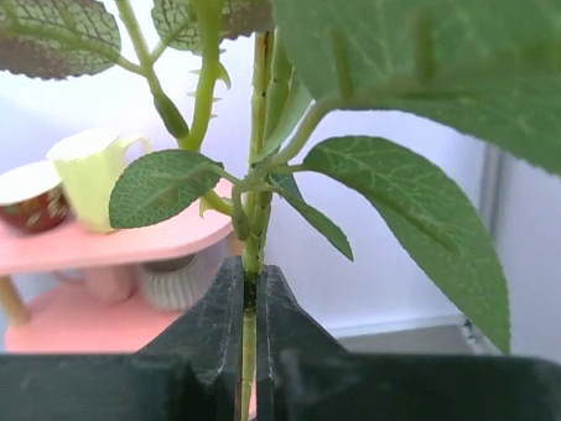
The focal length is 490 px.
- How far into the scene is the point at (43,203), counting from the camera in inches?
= 23.1
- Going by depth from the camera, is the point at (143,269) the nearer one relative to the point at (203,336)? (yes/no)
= No
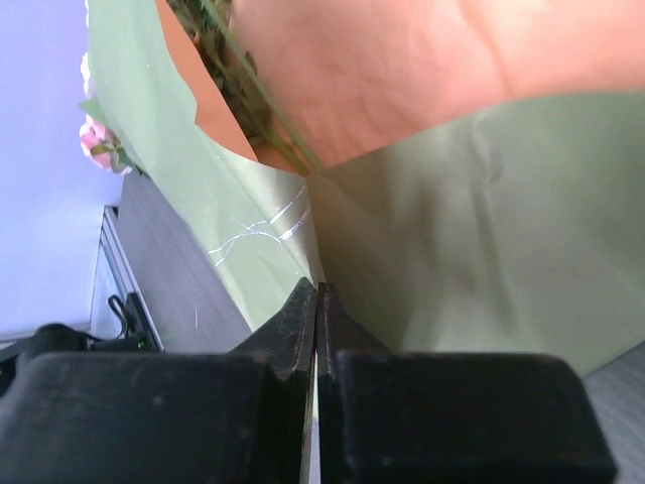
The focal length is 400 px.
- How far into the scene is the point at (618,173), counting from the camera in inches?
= 5.2
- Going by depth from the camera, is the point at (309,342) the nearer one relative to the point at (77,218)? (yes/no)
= Yes
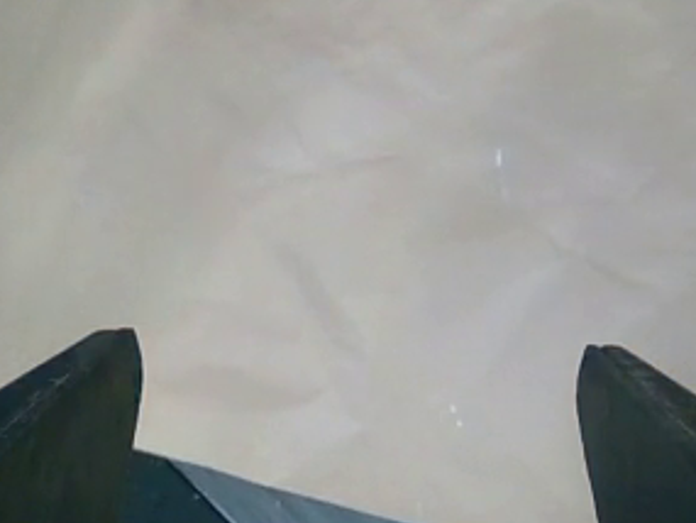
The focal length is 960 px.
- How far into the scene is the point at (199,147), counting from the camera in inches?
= 18.0
